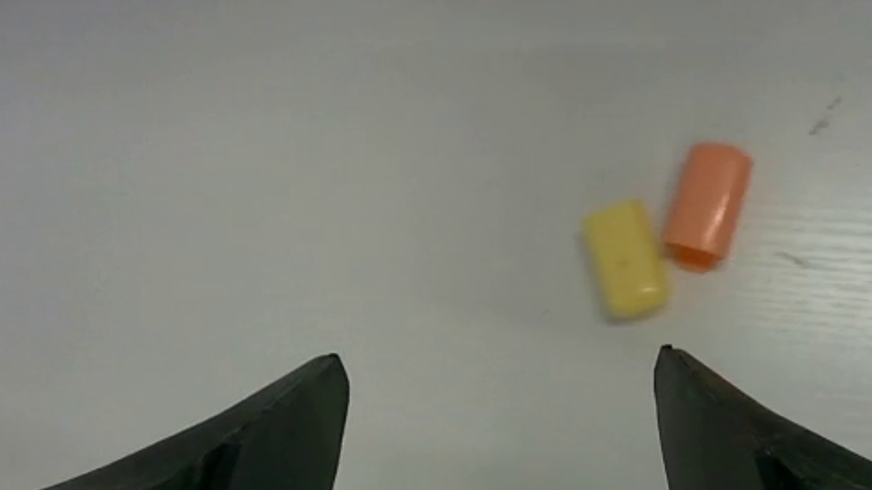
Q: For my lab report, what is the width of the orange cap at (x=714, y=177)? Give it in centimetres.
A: 2.3 centimetres
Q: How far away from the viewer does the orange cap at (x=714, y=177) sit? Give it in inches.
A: 9.9 inches
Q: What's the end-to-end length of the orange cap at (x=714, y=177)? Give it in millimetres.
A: 45 millimetres
